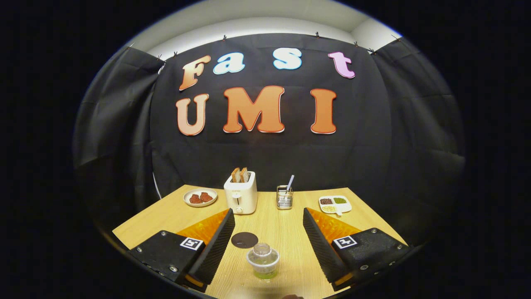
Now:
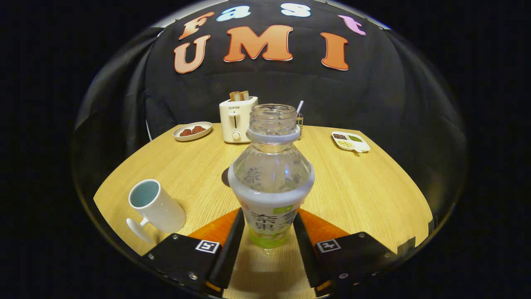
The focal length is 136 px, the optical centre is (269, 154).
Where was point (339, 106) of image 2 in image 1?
[327, 169]
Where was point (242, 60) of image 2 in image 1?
[240, 131]
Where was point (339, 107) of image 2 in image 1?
[327, 170]
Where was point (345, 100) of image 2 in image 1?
[332, 163]
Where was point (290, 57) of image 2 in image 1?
[282, 128]
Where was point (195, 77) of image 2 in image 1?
[198, 140]
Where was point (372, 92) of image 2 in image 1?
[358, 149]
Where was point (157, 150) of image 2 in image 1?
[170, 210]
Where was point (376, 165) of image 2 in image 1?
[355, 224]
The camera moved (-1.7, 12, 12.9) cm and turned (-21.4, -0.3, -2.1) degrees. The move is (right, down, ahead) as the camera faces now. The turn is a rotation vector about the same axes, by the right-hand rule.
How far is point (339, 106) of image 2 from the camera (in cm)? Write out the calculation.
Same point in image 1: (327, 169)
Lens distortion: too large to triangulate
Estimated depth ≈ 59.1 cm
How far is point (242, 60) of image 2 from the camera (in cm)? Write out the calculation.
Same point in image 1: (240, 131)
Lens distortion: too large to triangulate
Estimated depth ≈ 51.0 cm
